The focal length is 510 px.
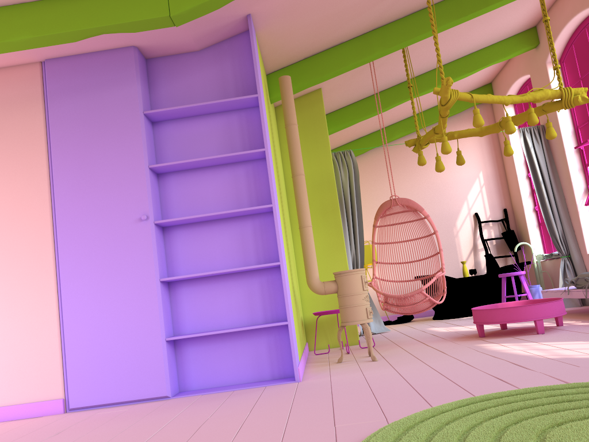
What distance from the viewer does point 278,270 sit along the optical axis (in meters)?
4.27

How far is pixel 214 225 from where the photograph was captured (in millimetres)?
4353

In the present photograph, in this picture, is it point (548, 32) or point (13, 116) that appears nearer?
point (13, 116)

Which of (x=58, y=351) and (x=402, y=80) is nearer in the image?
(x=58, y=351)

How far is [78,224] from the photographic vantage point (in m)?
4.16

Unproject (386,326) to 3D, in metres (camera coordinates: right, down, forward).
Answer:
(1.52, 1.63, 8.39)

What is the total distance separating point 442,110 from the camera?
4759mm

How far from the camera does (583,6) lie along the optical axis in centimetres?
631

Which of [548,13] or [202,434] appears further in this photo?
[548,13]

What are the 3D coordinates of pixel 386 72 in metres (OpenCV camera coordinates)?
(1.25, -2.10, 6.92)

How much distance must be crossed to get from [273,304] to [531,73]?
613 cm

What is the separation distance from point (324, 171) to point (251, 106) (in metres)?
2.10

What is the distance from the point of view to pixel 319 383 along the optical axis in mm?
3762

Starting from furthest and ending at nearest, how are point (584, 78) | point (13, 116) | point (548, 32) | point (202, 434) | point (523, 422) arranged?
1. point (584, 78)
2. point (548, 32)
3. point (13, 116)
4. point (202, 434)
5. point (523, 422)

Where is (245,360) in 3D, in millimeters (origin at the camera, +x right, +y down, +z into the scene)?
(-404, 1097, 4188)

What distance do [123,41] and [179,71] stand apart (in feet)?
1.73

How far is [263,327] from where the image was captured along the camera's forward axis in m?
4.22

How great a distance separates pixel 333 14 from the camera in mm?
4915

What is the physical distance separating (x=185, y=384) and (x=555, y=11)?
6745mm

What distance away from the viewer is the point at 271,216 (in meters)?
4.34

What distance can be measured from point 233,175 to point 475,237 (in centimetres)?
633

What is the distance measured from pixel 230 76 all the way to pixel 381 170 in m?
5.58

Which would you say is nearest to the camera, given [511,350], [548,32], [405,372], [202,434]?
[202,434]
